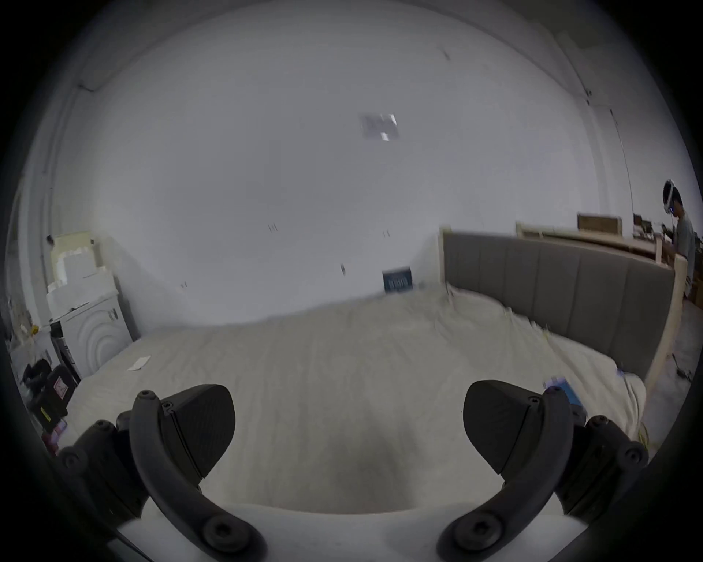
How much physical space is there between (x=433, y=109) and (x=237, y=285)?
1.629m

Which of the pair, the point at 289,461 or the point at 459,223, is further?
the point at 459,223

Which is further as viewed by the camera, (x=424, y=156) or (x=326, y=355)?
(x=424, y=156)

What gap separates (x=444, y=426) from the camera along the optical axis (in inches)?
12.85

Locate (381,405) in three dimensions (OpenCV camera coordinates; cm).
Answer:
(6.7, 28.3, 41.9)

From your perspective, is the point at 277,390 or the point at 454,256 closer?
the point at 277,390

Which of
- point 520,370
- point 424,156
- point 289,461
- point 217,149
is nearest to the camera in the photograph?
point 289,461

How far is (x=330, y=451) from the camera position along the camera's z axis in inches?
12.39

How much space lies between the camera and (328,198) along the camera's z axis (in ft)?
3.394

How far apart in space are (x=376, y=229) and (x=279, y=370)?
33.43 inches

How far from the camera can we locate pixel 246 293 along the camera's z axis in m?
1.071

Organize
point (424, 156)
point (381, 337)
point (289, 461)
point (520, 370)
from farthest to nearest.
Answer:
1. point (424, 156)
2. point (381, 337)
3. point (520, 370)
4. point (289, 461)

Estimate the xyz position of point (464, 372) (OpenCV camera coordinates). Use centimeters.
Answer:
(28.8, 23.3, 45.3)

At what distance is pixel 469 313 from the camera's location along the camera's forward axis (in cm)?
71.3

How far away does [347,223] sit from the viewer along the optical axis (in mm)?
1082

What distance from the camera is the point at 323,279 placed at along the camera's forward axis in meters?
1.127

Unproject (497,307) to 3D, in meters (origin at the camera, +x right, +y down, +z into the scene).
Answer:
(0.546, 0.099, 0.658)

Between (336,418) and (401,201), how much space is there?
3.529 feet

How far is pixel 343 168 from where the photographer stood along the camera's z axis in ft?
3.301

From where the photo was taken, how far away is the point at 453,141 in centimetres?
104.7

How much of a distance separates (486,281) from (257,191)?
1.186m

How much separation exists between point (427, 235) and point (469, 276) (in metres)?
0.391

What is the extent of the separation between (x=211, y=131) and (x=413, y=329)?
4.798 ft
